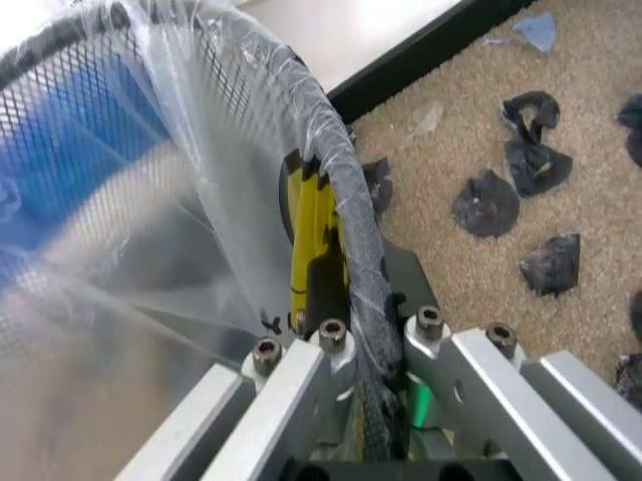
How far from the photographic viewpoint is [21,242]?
17.1cm

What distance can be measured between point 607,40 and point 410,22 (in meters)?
0.22

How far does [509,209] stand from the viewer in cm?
33.2

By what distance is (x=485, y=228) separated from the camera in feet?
1.09

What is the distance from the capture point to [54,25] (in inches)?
5.70

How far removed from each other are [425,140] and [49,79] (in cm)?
36.1

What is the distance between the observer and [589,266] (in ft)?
0.94

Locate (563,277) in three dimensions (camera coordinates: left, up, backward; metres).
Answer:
(-0.219, -0.023, -0.288)

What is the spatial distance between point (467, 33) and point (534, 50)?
79 mm

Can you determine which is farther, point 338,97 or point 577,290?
point 338,97

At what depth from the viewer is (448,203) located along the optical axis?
35.7 cm

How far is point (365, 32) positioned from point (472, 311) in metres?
0.30

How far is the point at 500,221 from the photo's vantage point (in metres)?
0.33

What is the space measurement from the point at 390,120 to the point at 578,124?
20.3cm

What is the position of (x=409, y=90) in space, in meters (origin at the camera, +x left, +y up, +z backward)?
(-0.123, 0.155, -0.440)

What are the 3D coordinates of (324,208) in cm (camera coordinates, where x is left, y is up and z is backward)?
(-0.2, 0.9, -11.5)

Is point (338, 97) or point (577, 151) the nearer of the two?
point (577, 151)

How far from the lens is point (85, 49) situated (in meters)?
0.15

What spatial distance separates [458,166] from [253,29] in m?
0.30

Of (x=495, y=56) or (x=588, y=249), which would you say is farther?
(x=495, y=56)

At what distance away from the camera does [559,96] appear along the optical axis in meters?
0.36
